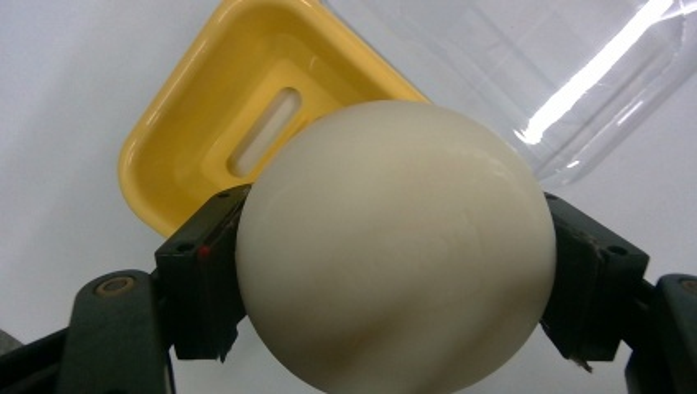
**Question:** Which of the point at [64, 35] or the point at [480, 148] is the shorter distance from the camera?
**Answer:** the point at [480, 148]

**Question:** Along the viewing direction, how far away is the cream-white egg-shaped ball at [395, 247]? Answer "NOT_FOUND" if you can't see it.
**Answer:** 2.7in

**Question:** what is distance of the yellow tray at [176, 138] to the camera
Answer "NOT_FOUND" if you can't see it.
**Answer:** 5.0in

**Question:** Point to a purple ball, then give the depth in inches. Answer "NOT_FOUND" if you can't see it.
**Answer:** NOT_FOUND

